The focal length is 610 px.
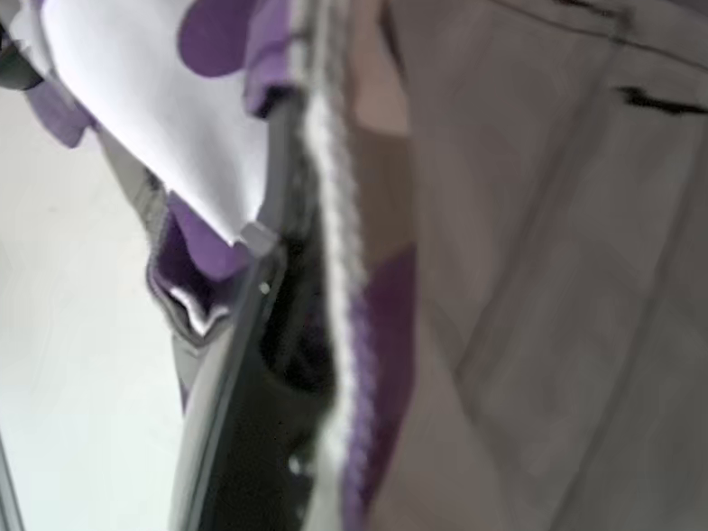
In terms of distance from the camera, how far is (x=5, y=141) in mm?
397

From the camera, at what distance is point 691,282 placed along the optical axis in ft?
0.53

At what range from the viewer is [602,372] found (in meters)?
0.17

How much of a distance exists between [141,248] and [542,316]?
186 millimetres

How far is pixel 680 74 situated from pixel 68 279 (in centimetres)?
28.7

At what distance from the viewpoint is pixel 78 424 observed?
292mm

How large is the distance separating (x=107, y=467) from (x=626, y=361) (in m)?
0.22

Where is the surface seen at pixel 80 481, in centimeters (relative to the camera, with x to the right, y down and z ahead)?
(-13.5, 10.0, 28.4)

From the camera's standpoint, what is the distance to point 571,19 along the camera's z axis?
177 mm

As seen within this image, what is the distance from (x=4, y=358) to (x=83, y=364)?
3.86 inches

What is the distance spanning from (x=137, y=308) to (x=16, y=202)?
0.17m

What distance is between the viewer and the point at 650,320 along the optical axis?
6.45 inches

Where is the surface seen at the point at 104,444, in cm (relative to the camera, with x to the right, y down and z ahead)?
(-12.0, 8.0, 27.6)

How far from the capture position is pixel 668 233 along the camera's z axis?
0.536ft

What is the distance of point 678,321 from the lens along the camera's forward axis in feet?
0.53

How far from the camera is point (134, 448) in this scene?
262mm

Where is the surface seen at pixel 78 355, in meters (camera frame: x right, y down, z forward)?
(-0.146, 0.045, 0.301)

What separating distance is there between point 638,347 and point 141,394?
19.5 cm
